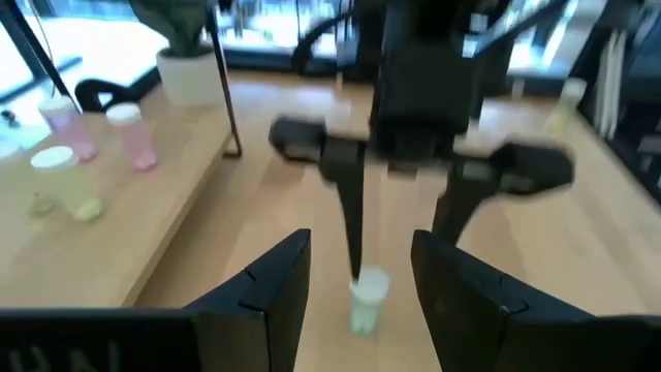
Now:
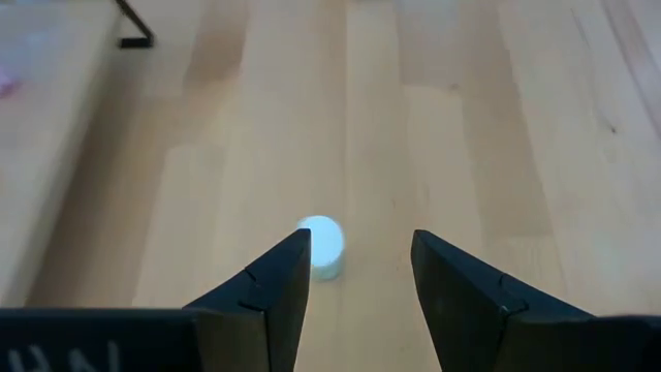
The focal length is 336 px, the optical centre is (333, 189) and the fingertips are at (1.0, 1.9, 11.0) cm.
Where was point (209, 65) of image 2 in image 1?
[280, 174]
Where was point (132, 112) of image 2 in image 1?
[219, 197]
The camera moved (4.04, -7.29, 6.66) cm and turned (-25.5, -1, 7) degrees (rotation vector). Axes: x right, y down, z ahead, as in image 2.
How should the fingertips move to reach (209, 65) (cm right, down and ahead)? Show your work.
Match in image 1: (280, 174)
Lens distortion: small
With the camera's turn undone = (280, 174) rotated by (25.5, 1, -7) degrees = (268, 18)
Shift in x = 268 - 209 = 59 px
Pixels from centre = 268 - 333 = -65 px
Depth = (focal length * move right - pixels from centre * move ahead) / shift = (336 * 4.04 - (-65) * 6.66) / 59 = (1357.44 - (-432.9)) / 59 = 1790.34 / 59 = 30.3 cm
Right of the camera ≈ -11.3 cm
Down from the camera ≈ -11.3 cm
Offset = (right, down, depth) - fingertips = (-11.3, -11.3, 30.3) - (1.0, 1.9, 11.0) = (-12.3, -13.2, 19.3) cm
Between the fingers? no
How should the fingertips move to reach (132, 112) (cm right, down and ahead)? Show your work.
Match in image 1: (219, 197)
Lens distortion: small
With the camera's turn undone = (219, 197) rotated by (25.5, 1, -7) degrees = (208, 55)
Shift in x = 208 - 132 = 76 px
Pixels from centre = 208 - 333 = -125 px
Depth = (focal length * move right - pixels from centre * move ahead) / shift = (336 * 4.04 - (-125) * 6.66) / 76 = (1357.44 - (-832.5)) / 76 = 2189.94 / 76 = 28.8 cm
Right of the camera ≈ -17.4 cm
Down from the camera ≈ -6.7 cm
Offset = (right, down, depth) - fingertips = (-17.4, -6.7, 28.8) - (1.0, 1.9, 11.0) = (-18.4, -8.6, 17.8) cm
Between the fingers? no
